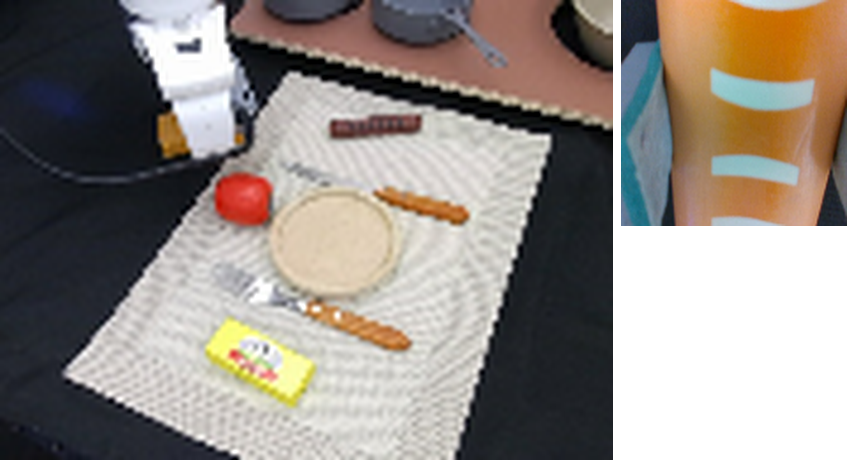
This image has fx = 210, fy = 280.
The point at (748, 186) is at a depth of 82 millimeters.
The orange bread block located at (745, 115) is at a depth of 71 millimeters.
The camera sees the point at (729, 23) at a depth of 61 millimeters.
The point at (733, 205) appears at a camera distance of 87 millimeters.
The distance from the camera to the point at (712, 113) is 74 millimeters.
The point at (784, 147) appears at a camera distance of 76 millimeters.
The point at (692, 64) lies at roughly 69 millimeters from the camera.
